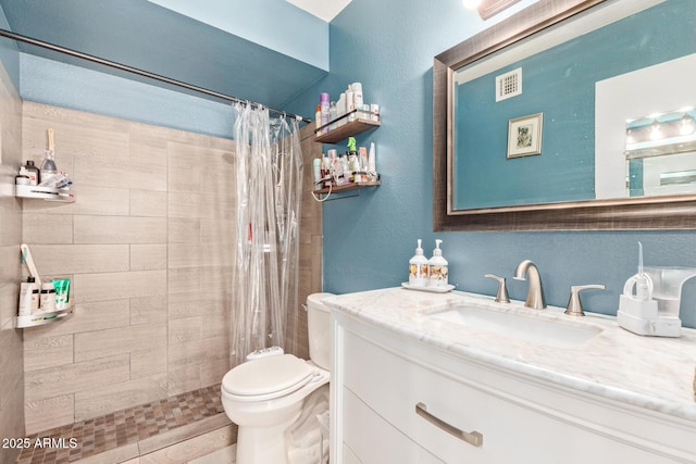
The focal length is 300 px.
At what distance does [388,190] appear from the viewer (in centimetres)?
159

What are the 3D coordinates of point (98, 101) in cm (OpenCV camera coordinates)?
(-164, -86, 200)

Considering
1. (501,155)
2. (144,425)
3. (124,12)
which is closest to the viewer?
(501,155)

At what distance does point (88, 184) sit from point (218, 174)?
0.80 meters

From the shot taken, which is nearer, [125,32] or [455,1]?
[455,1]

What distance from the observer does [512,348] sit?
0.63 m

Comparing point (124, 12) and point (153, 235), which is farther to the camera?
point (153, 235)

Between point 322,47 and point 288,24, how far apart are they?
25 centimetres

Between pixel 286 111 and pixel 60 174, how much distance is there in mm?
1540

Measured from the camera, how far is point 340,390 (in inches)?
41.2

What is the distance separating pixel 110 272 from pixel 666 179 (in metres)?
2.68

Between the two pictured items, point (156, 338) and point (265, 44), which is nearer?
point (265, 44)

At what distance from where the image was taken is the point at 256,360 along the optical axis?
1749 millimetres

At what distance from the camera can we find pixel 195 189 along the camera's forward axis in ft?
7.58

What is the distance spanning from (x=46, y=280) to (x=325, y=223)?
1683 mm

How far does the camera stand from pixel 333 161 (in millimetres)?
1785

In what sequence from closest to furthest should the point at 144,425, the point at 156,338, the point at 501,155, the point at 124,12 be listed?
the point at 501,155, the point at 124,12, the point at 144,425, the point at 156,338

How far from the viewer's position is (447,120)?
128 cm

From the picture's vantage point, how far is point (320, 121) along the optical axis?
186cm

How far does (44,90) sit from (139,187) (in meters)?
0.73

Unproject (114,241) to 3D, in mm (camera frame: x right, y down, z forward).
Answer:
(-1531, 64, 2000)

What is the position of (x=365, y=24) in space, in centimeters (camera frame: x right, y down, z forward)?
(10, -118, 173)

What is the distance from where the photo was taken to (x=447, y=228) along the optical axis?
1293mm
